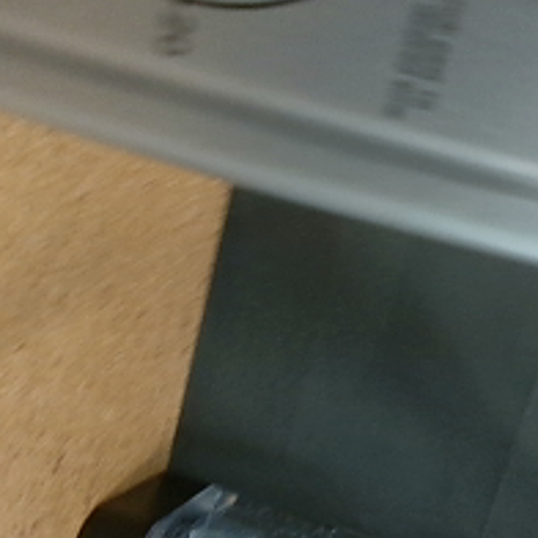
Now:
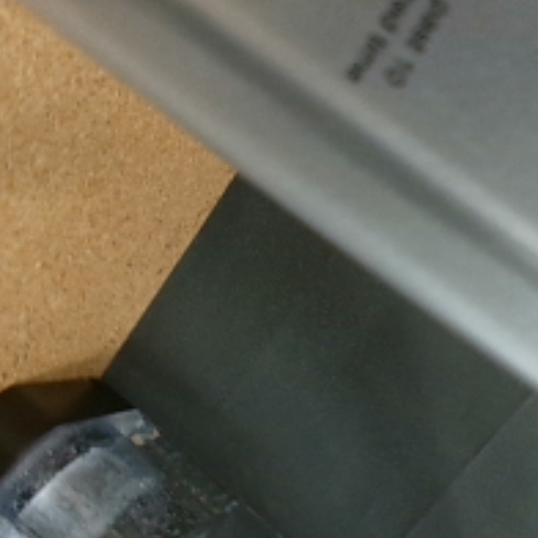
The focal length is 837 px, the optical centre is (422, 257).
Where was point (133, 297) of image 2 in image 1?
[170, 384]
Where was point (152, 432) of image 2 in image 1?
[231, 498]
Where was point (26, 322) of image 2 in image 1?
[88, 444]
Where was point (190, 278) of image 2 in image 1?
[213, 347]
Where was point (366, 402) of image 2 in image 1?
[414, 392]
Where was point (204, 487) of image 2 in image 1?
[301, 526]
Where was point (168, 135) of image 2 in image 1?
[153, 223]
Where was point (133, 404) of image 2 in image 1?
[207, 481]
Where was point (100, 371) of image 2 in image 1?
[164, 464]
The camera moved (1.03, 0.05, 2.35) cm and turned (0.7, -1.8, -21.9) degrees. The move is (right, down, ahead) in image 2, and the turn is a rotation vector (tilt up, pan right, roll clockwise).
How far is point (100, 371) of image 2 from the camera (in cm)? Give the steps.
In image 1: (164, 464)
Lens distortion: small
Corrected for the turn = (164, 464) rotated by (-0.7, 1.8, 21.9) degrees = (132, 367)
Shift in x = 132 - 100 = 32 px
Pixels from centre = 132 - 422 = -290 px
Depth = (focal length * move right - pixels from centre * move ahead) / shift = (837 * 1.03 - (-290) * 2.35) / 32 = (862.11 - (-681.5)) / 32 = 1543.61 / 32 = 48.2 cm
